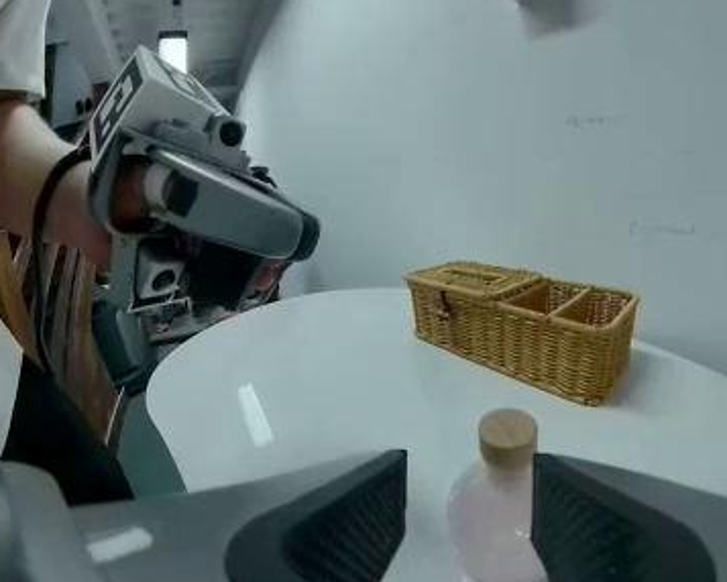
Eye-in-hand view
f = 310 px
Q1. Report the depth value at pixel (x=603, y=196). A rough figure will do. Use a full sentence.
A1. Relative to the camera, pixel (x=603, y=196) sits at a depth of 34 centimeters.

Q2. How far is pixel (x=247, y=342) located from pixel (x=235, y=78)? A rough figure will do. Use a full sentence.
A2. From pixel (x=247, y=342) to pixel (x=235, y=78) it is 394 centimeters.

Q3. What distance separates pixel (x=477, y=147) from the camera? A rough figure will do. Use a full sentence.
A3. The depth at pixel (x=477, y=147) is 54 centimeters.

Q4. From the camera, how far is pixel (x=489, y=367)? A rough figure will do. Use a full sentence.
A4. In camera coordinates, pixel (x=489, y=367) has a depth of 37 centimeters.

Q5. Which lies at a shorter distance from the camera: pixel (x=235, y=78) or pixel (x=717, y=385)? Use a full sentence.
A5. Looking at pixel (x=235, y=78) and pixel (x=717, y=385), what sits nearer the lens is pixel (x=717, y=385).

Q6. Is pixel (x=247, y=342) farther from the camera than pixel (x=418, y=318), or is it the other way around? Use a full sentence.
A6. In terms of distance to the camera, between pixel (x=247, y=342) and pixel (x=418, y=318) the larger belongs to pixel (x=247, y=342).

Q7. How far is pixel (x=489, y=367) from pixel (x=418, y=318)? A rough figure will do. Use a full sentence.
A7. A straight line from pixel (x=489, y=367) to pixel (x=418, y=318) would be 15 centimeters long.

